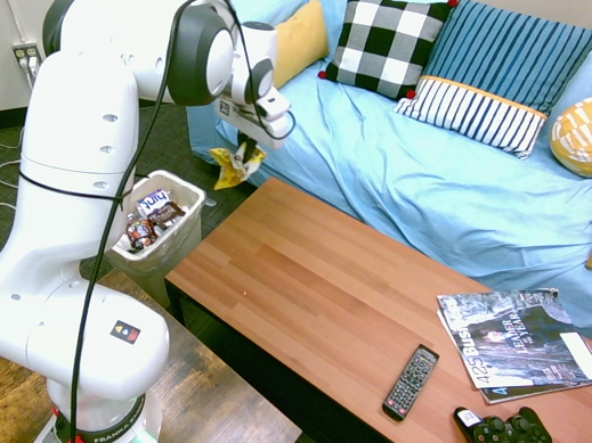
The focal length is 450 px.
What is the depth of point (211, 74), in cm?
46.5
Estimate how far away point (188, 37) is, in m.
0.453
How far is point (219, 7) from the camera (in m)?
0.574
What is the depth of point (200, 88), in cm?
47.0
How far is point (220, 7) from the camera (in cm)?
57.8
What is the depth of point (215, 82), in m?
0.477
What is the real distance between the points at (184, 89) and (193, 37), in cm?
5.3
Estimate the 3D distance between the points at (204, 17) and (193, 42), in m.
0.035
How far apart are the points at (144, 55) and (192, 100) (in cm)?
6.8
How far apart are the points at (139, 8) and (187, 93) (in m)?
0.100
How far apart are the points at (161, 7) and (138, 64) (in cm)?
6.5
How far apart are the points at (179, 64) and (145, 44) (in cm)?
4.1
